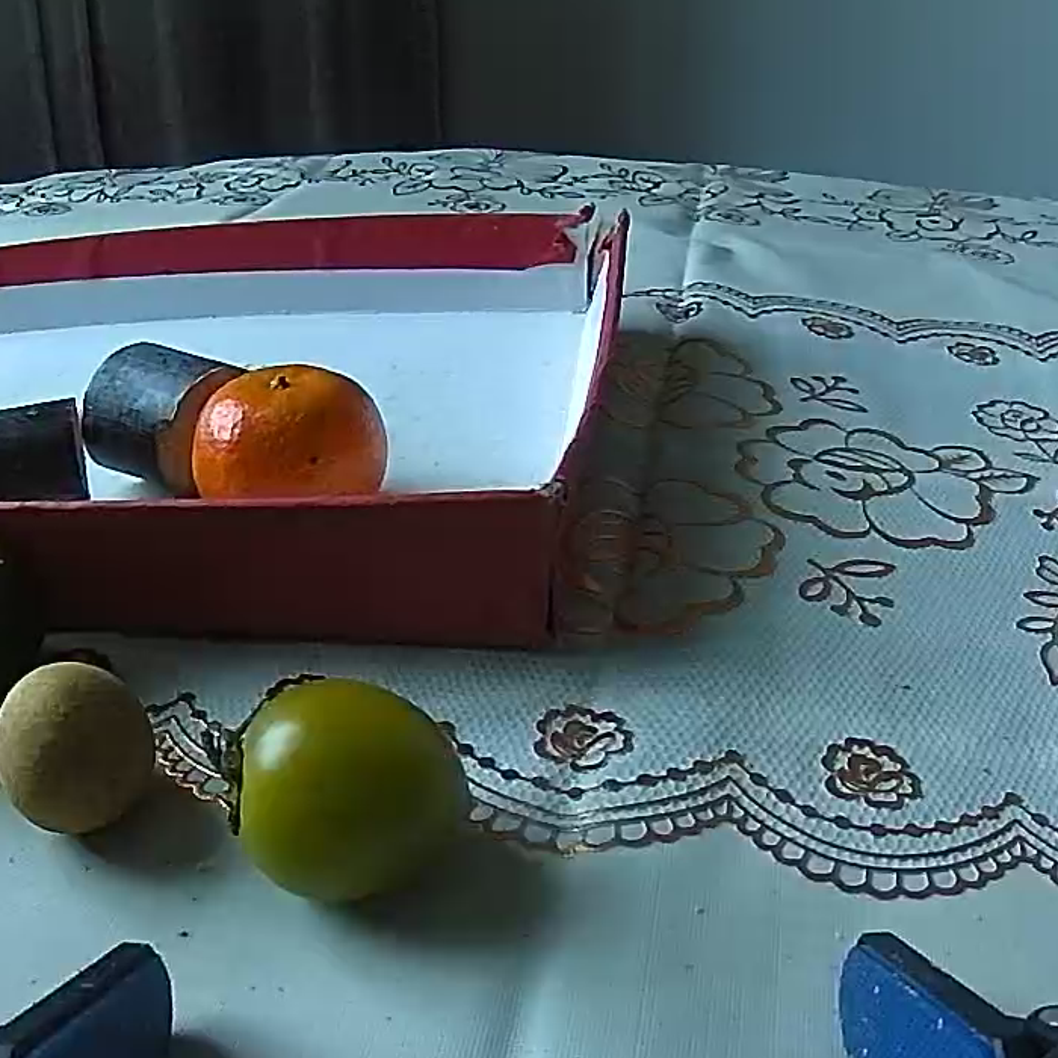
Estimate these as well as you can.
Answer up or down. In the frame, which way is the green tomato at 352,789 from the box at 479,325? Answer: down
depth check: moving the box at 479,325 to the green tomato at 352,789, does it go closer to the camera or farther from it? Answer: closer
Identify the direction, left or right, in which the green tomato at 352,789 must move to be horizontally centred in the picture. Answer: right
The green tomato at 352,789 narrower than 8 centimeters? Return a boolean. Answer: true
